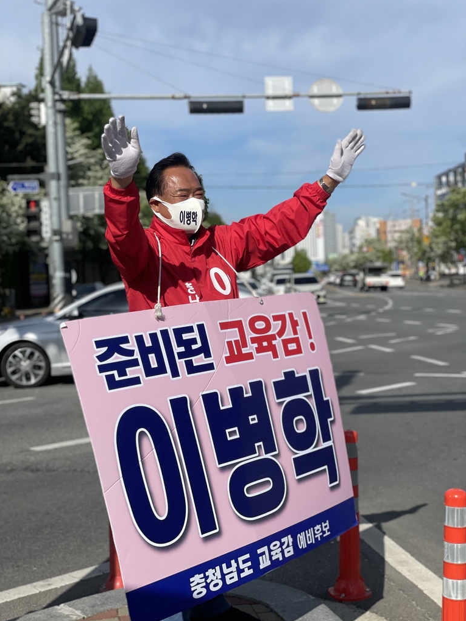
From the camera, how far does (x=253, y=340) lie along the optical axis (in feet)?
8.68

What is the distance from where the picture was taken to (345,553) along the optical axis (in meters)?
3.30

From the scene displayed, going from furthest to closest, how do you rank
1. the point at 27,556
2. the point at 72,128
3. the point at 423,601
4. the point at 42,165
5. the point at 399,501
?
the point at 72,128
the point at 42,165
the point at 399,501
the point at 27,556
the point at 423,601

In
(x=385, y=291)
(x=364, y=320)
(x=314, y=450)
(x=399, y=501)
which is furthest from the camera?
(x=385, y=291)

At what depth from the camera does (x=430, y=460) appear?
5.78 meters

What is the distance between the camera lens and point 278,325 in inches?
108

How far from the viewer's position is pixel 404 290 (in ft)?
188

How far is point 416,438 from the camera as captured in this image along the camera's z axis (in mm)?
6520

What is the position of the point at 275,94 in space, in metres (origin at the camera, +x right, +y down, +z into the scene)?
(0.98, -4.96, 16.30)

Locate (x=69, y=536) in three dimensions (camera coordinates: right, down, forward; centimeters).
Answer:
(-101, 139, 437)

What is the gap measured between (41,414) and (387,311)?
1975 centimetres

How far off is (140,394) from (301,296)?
865 millimetres

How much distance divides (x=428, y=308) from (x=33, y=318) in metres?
19.4

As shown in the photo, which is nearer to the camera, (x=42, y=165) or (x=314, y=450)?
(x=314, y=450)

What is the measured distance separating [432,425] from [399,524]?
2738 millimetres

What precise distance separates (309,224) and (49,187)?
15.2 metres

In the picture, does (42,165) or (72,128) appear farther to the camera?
(72,128)

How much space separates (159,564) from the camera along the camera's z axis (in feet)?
7.50

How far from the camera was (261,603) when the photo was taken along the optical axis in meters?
3.24

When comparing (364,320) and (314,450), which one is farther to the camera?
(364,320)

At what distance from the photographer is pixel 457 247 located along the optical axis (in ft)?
203

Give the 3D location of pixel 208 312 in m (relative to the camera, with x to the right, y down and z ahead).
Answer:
(-0.09, 0.01, 2.52)

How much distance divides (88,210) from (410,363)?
29.1 feet
